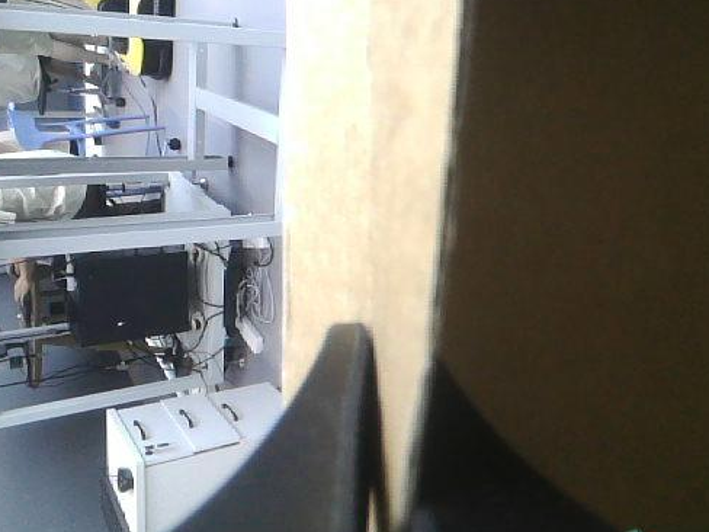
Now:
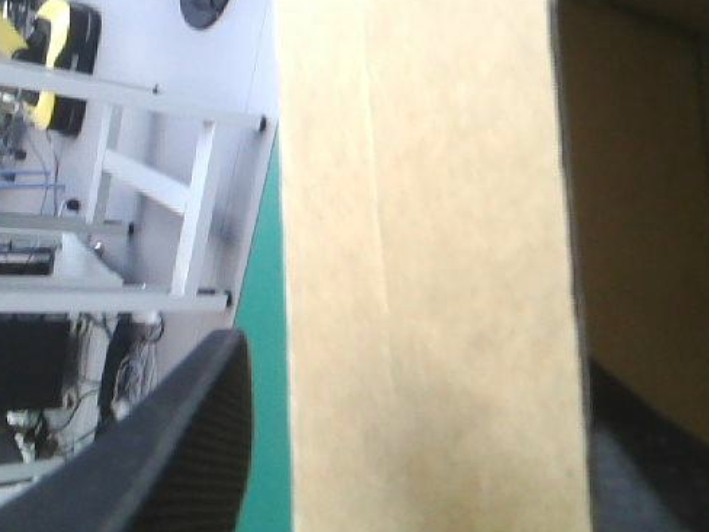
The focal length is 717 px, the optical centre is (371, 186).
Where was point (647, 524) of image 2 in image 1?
on the gripper
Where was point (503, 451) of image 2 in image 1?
moved
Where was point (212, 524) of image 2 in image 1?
on the gripper
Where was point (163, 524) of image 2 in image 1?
on the gripper
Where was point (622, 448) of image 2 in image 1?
on the gripper
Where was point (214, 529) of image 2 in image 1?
on the gripper
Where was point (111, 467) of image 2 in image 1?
on the gripper
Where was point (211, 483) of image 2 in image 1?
on the gripper
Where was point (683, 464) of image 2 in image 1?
on the gripper
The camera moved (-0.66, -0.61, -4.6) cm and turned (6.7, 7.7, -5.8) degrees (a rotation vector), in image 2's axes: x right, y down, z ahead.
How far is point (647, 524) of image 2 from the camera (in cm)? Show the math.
Match in image 1: it moves with the camera, so can't triangulate
Depth ≈ 6.6 cm
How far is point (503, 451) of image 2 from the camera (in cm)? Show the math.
Match in image 1: it moved, so can't triangulate
Depth ≈ 8.5 cm
